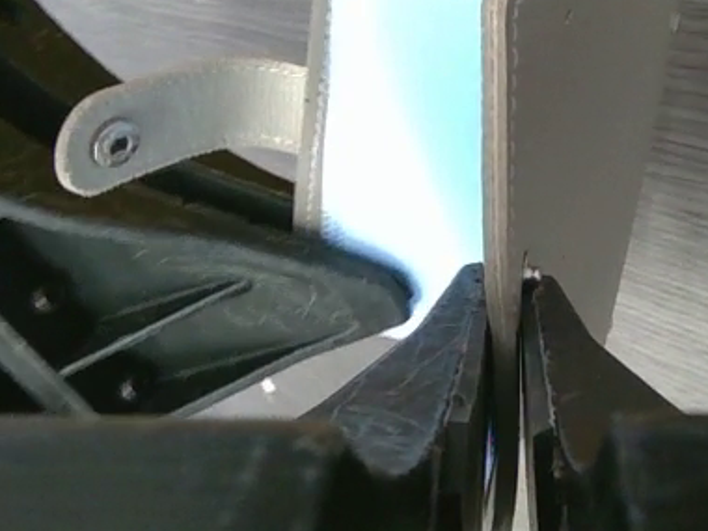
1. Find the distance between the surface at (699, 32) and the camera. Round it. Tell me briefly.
I'd say 7 in.
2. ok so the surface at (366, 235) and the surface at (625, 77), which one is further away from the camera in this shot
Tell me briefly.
That would be the surface at (366, 235).
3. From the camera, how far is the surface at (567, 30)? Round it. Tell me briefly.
About 5 in.
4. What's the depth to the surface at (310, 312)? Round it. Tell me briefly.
Looks like 7 in.
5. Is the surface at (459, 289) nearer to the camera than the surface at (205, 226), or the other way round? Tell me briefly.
It looks like the surface at (459, 289) is nearer.
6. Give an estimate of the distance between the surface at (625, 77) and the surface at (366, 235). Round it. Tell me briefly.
Around 3 in, point to point.
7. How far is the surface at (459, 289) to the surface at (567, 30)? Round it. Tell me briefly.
Just about 2 in.
